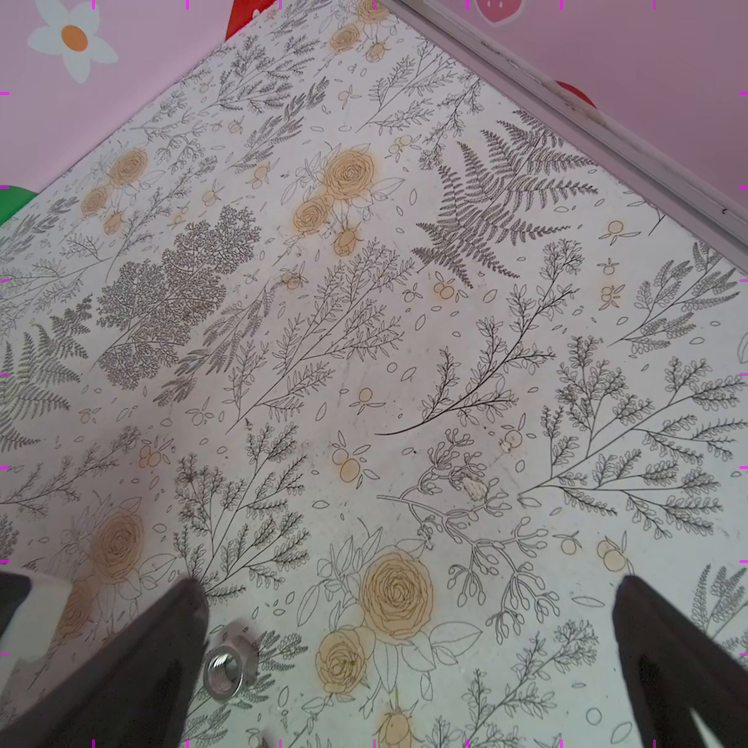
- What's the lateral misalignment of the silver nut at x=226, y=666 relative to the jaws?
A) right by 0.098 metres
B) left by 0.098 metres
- B
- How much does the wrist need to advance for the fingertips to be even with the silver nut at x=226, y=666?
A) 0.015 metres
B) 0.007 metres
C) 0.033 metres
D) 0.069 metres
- D
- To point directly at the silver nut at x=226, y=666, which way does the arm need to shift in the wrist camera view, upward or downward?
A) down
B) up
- A
